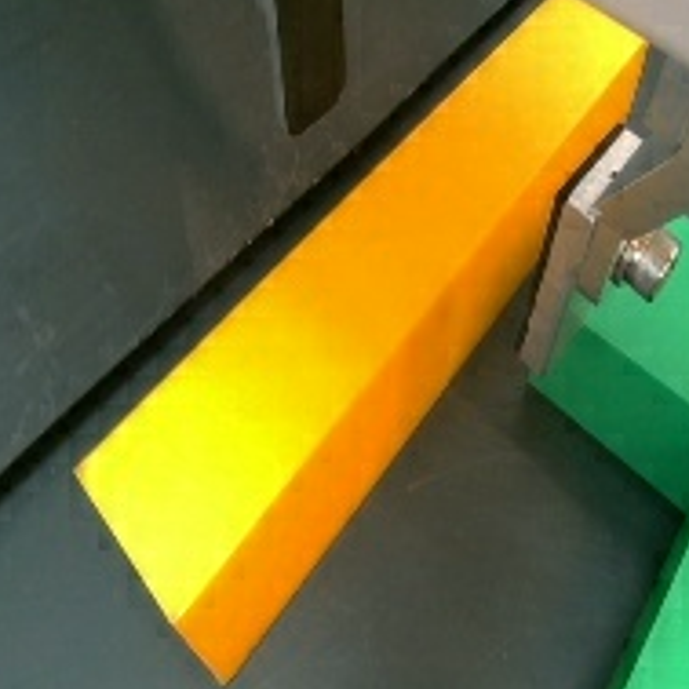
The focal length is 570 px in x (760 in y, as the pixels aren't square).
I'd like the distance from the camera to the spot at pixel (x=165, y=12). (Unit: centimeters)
About 18.2 cm.
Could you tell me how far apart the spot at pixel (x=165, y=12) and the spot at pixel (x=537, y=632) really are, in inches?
The distance is about 6.8 in.
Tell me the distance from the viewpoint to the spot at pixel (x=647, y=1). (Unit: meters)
Maybe 0.060 m.
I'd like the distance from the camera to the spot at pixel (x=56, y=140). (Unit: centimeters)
Estimated at 16.8 cm.
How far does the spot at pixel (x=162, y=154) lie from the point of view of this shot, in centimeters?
18.2 cm from the camera.
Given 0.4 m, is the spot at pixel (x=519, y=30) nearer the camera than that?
Yes.
